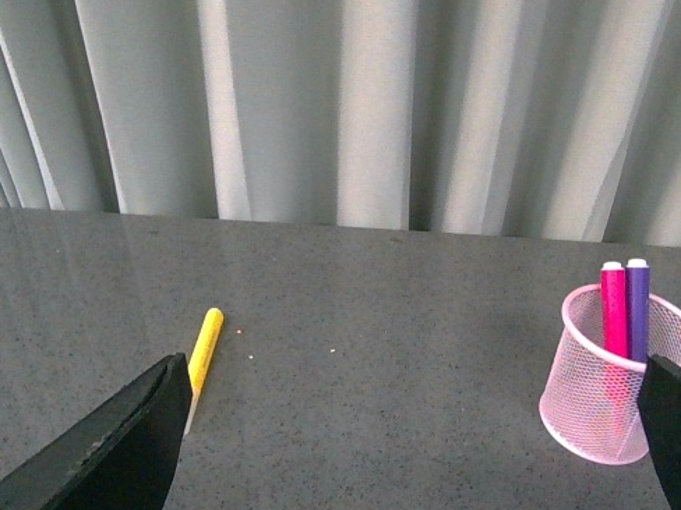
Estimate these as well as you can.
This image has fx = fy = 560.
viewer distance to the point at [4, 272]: 58.3 centimeters
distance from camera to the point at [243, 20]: 55.1 centimeters
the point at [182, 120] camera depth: 65.8 centimeters
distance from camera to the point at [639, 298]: 36.0 centimeters
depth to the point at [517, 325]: 51.8 centimeters
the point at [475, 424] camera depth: 41.3 centimeters
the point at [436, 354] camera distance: 48.1 centimeters
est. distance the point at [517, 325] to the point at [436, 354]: 9.3 centimeters
